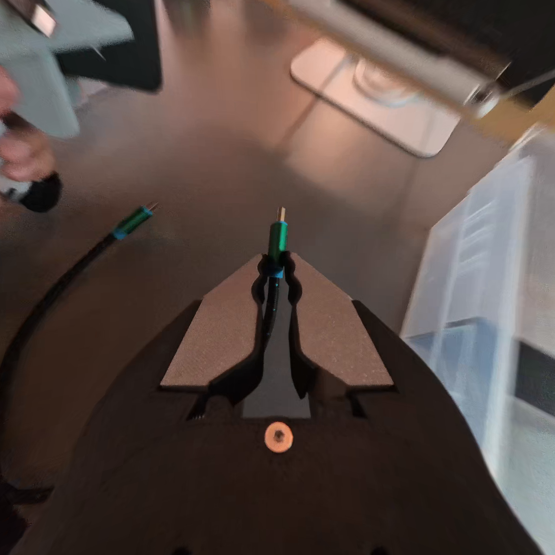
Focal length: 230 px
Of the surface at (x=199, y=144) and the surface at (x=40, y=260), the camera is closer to the surface at (x=40, y=260).
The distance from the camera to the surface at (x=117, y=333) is 177 millimetres.
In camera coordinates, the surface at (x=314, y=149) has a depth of 270 millimetres.
